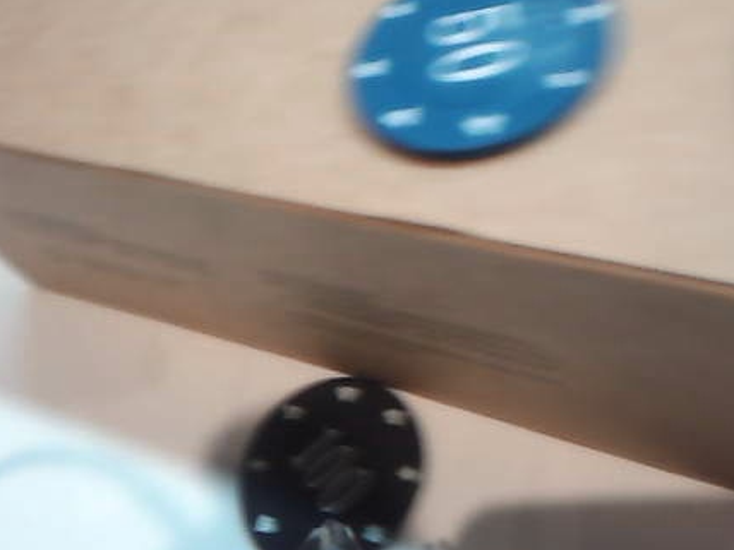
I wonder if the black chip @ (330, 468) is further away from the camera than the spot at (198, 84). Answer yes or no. yes
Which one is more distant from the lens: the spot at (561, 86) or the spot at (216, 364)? spot at (216, 364)
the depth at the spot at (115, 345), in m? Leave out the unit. 0.198
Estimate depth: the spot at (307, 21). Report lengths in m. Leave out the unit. 0.130
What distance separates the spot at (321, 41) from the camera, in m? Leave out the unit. 0.127
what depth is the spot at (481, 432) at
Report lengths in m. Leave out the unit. 0.156
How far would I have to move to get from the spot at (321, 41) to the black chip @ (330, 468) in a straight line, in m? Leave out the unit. 0.085
